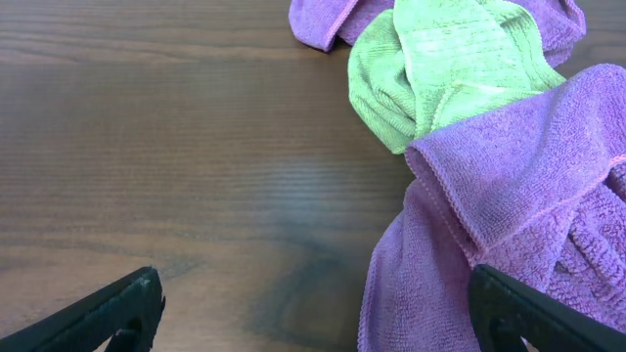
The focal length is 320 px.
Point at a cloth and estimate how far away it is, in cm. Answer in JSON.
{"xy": [446, 62], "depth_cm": 21.5}
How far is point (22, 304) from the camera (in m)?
0.174
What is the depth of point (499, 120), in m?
0.179
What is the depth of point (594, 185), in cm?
16.2
